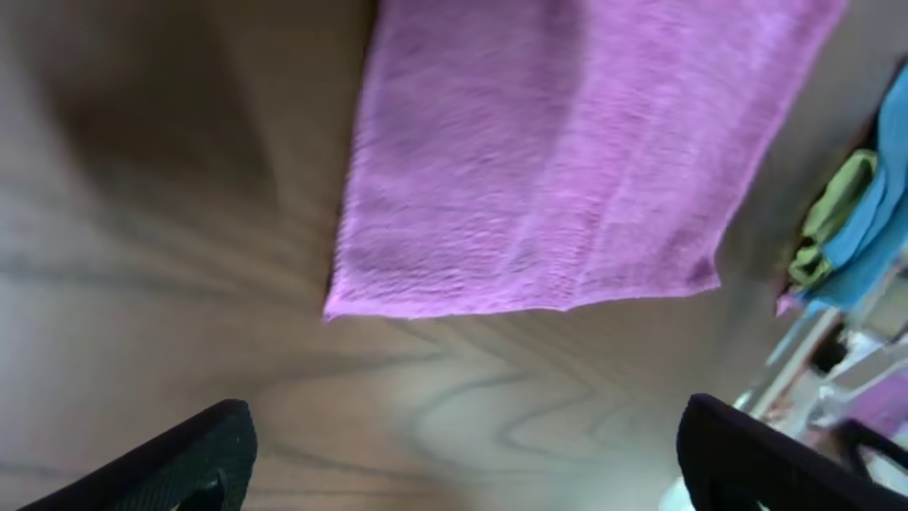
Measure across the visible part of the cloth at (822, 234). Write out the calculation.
Physical size ~ 16.9 cm
Opposite edges: (800, 287), (860, 150)
Size in the image = sqrt((860 - 800)**2 + (287 - 150)**2) = 150 px
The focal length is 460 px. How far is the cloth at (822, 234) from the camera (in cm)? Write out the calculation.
Distance from the camera = focal length * physical size / size in the image = 460 * 16.9 / 150 = 51.8 cm
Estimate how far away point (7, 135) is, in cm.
9.5
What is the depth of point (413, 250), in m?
0.174
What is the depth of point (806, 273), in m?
0.561
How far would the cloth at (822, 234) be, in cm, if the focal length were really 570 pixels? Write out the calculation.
Distance from the camera = focal length * physical size / size in the image = 570 * 16.9 / 150 = 64.2 cm
